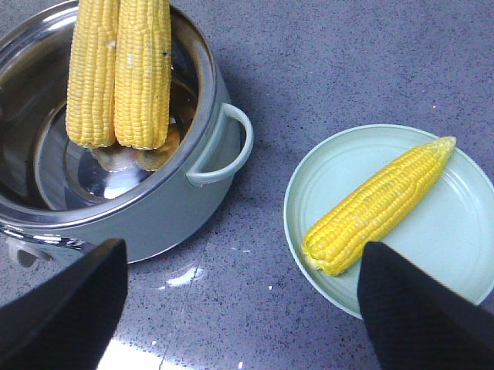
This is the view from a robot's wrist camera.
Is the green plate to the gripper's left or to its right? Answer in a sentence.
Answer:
It's right for the green plate.
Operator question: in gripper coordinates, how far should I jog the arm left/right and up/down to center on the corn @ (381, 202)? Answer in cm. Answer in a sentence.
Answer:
Shift 12.1 cm to the right and 7.6 cm down.
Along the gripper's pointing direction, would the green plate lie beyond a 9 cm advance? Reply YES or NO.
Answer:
YES.
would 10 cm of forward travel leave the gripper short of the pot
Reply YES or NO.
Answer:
YES.
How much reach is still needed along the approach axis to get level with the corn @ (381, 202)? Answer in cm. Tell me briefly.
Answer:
Estimated 20.5 cm.
